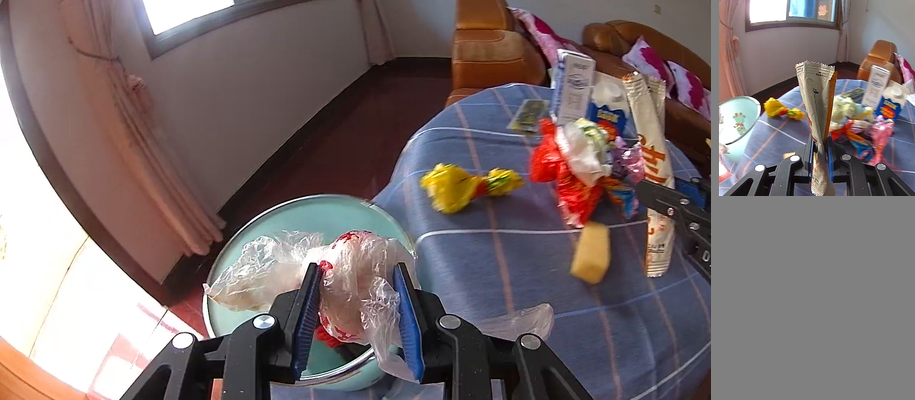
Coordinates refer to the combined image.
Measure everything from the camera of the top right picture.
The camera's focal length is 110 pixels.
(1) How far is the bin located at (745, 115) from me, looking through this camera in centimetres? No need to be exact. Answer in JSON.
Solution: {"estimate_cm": 40}
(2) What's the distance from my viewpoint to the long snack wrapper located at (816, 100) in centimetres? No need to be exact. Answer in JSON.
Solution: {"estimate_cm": 9}
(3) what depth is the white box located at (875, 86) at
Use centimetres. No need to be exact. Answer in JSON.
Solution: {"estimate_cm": 30}
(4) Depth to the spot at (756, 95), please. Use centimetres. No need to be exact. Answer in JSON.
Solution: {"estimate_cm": 127}
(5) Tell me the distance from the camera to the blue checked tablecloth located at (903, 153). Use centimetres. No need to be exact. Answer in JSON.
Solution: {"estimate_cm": 20}
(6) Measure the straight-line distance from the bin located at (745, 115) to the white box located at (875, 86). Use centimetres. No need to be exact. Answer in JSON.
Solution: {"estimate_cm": 48}
